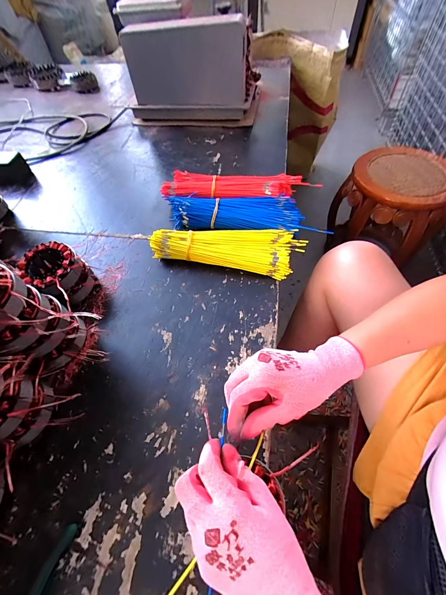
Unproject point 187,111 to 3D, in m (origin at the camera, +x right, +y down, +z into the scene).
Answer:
(-0.097, -0.513, 0.750)

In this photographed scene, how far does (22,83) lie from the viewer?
96.8 centimetres

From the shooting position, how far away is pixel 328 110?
1121mm

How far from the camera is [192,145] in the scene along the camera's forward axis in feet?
2.327

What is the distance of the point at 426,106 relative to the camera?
107.0 centimetres

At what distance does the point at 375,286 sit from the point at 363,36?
2287mm

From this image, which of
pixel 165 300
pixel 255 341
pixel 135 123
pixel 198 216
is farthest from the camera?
pixel 135 123

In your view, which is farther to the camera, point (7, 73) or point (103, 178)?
point (7, 73)

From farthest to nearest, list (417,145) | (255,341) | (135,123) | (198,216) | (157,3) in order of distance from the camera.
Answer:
1. (417,145)
2. (135,123)
3. (157,3)
4. (198,216)
5. (255,341)

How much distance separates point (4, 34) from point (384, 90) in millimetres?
2022

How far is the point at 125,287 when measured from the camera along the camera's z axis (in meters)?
0.473

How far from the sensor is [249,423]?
0.907 feet

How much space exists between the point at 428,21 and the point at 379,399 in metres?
1.749

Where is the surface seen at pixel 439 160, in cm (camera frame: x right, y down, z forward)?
(73.7, -46.7, 92.5)

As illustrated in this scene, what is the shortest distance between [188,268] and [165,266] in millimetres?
44

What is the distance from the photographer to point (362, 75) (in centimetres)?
200.7

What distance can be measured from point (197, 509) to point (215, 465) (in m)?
0.035

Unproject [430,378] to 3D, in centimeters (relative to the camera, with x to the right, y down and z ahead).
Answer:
(31.0, 12.0, 40.5)

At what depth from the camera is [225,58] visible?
0.715 meters

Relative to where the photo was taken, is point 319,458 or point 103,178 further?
point 319,458

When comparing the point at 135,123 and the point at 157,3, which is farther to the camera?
the point at 135,123

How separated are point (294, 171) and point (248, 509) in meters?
1.443

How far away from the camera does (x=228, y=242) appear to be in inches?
18.53
